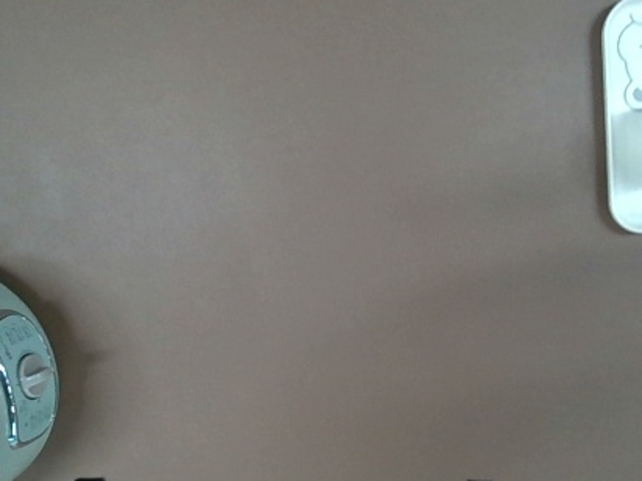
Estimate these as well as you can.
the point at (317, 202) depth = 600 mm
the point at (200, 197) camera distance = 601 mm
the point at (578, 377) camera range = 611 mm
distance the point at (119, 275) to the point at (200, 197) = 114 mm
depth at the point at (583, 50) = 587 mm
